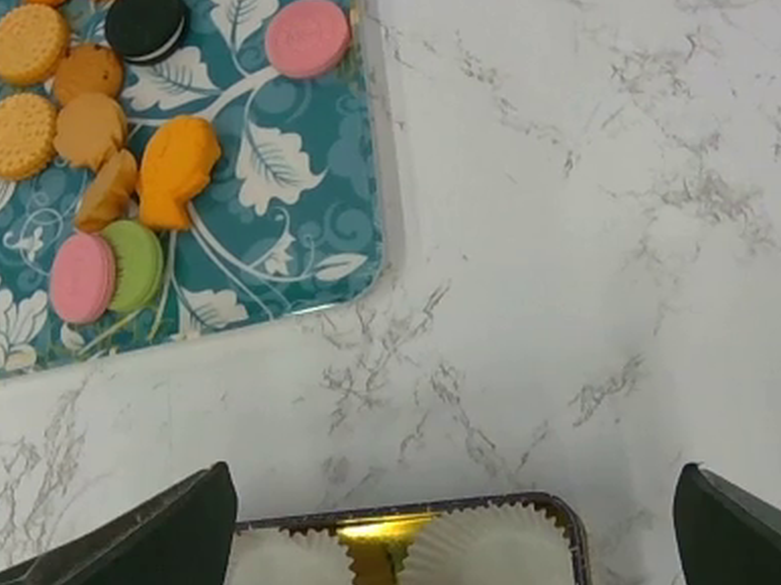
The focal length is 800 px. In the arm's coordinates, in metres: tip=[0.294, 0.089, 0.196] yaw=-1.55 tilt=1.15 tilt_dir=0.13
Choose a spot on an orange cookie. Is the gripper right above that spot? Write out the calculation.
Orange cookie: pixel (15, 136)
Going straight down, the gripper lands at: (558, 547)
Error right in the image ~ -0.276 m
Error up in the image ~ 0.218 m
Image right, in the arm's axes = (cos(yaw), sin(yaw)) = (cos(-1.55), sin(-1.55)) = (0.021, -1.000)
Image up, in the arm's axes = (-sin(yaw), cos(yaw)) = (1.000, 0.021)
Move = error right * image right + error up * image up = -0.276 * (0.021, -1.000) + 0.218 * (1.000, 0.021) = (0.212, 0.281) m
Target = tip + move = (0.294, 0.089) + (0.212, 0.281) = (0.506, 0.370) m
Length of the move = sqrt(0.212**2 + 0.281**2) = 0.352 m
Lined up (within 0.02 m)? 0.352 >= 0.02, so no
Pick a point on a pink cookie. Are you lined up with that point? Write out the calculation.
Pink cookie: pixel (308, 35)
Going straight down, the gripper lands at: (558, 547)
Error right in the image ~ -0.114 m
Error up in the image ~ 0.253 m
Image right, in the arm's axes = (cos(yaw), sin(yaw)) = (cos(-1.55), sin(-1.55)) = (0.021, -1.000)
Image up, in the arm's axes = (-sin(yaw), cos(yaw)) = (1.000, 0.021)
Move = error right * image right + error up * image up = -0.114 * (0.021, -1.000) + 0.253 * (1.000, 0.021) = (0.251, 0.119) m
Target = tip + move = (0.294, 0.089) + (0.251, 0.119) = (0.545, 0.208) m
Length of the move = sqrt(0.251**2 + 0.119**2) = 0.278 m
Lined up (within 0.02 m)? 0.278 >= 0.02, so no
